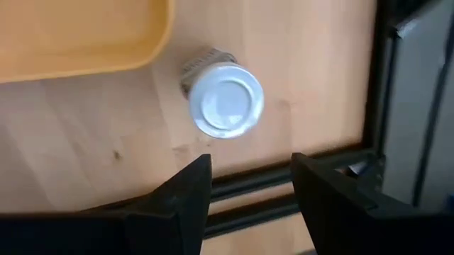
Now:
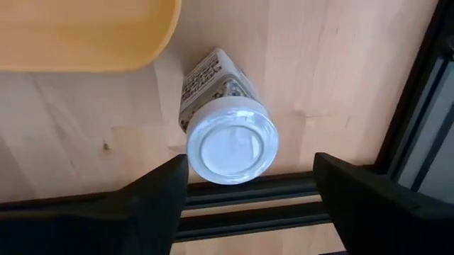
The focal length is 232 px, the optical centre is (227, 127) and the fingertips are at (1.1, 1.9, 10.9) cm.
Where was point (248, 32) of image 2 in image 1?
[230, 30]
